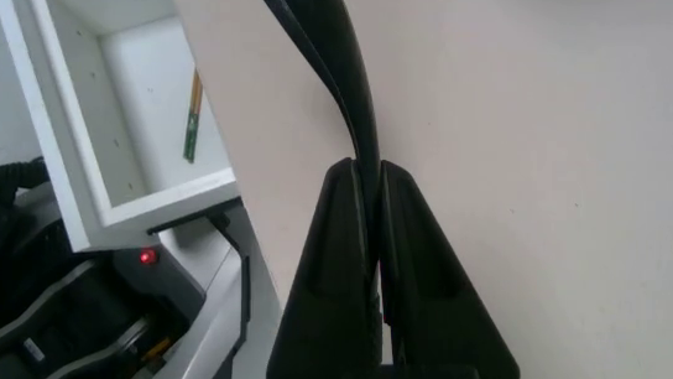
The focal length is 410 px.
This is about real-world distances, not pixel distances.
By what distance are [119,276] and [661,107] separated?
854 millimetres

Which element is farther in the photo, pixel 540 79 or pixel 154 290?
pixel 154 290

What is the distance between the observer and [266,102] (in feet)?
0.753

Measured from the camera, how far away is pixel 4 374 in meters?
0.704

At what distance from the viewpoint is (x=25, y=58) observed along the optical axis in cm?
44.2

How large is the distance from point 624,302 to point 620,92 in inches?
5.63

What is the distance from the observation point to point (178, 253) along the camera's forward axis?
29.85 inches

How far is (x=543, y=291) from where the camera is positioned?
0.817 ft

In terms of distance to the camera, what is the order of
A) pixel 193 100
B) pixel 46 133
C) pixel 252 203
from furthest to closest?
pixel 193 100
pixel 46 133
pixel 252 203

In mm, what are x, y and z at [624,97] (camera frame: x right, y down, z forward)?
(201, -65, 281)

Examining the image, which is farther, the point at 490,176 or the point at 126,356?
the point at 126,356

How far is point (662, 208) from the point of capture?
0.903ft

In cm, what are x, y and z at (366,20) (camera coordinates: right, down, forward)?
(1.9, -10.4, 24.8)

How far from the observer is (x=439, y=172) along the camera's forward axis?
24.5cm

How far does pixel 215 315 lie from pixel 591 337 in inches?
25.38

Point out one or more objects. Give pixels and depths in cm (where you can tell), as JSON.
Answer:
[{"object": "spoon", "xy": [314, 50]}, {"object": "drawer", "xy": [116, 124], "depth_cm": 57.2}, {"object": "stick", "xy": [192, 118], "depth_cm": 61.9}]

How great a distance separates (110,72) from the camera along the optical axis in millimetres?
608

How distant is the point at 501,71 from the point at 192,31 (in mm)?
193
